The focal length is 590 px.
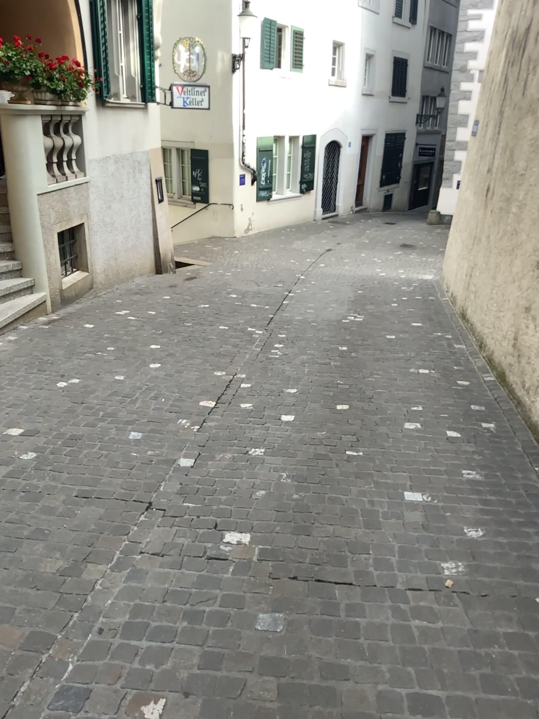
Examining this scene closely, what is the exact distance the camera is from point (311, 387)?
16.0 ft

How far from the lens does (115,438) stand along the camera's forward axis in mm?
3754

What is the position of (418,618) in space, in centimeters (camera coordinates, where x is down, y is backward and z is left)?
(100, -223, -56)

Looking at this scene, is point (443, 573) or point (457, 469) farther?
point (457, 469)

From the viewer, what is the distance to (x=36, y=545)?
8.63 ft

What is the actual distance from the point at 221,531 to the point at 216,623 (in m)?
0.63

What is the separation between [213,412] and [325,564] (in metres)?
1.90

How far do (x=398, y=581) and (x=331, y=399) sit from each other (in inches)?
90.0

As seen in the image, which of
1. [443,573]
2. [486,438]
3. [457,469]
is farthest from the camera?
[486,438]

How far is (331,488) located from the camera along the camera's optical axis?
323 centimetres

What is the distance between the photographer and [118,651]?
2.04 m

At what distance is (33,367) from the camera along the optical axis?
16.4 ft

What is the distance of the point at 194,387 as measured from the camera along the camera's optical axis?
473 centimetres

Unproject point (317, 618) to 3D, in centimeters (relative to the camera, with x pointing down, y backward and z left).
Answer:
(100, -222, -18)

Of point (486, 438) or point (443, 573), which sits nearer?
point (443, 573)

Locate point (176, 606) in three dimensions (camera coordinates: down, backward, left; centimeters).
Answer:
(97, -227, 35)

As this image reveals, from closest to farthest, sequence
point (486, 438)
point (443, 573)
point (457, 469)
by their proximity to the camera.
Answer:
point (443, 573)
point (457, 469)
point (486, 438)

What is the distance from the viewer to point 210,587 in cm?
239

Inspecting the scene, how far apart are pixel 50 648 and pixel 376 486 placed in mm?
1847

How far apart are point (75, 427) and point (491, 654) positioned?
278 cm

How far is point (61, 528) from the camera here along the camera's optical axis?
2.77 metres

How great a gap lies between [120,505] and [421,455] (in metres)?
1.84
